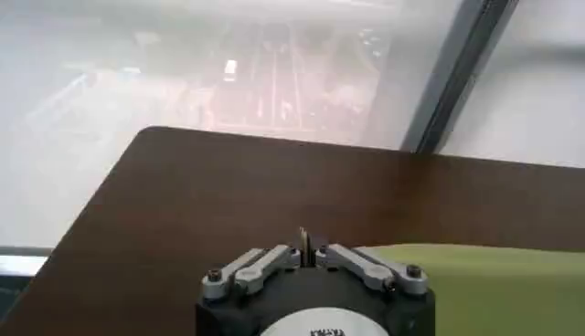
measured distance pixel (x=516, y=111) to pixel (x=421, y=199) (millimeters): 426
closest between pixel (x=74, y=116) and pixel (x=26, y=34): pixel (x=26, y=34)
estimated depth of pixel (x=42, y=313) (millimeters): 242
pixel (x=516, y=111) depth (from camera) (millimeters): 639
